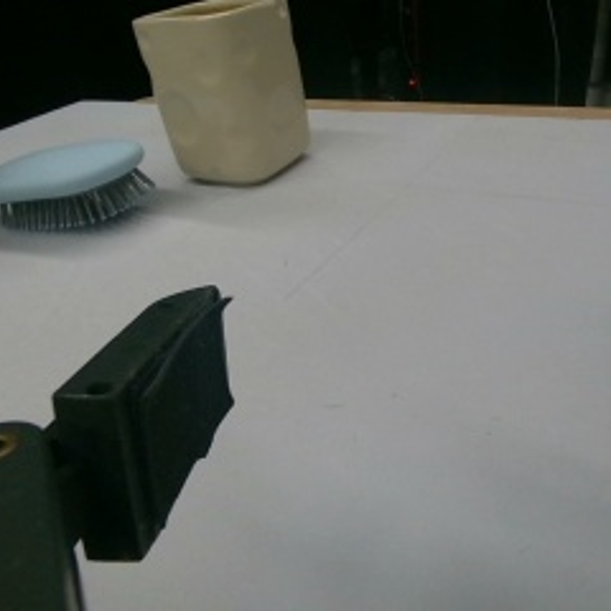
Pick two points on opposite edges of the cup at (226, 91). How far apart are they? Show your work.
True size ≈ 9.2 cm
Endpoints: (160, 104), (298, 79)
Size in the image = √((298 − 160)² + (104 − 79)²) = 140 px
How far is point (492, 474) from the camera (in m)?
0.168
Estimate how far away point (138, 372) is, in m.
0.068
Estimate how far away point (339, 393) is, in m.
0.204
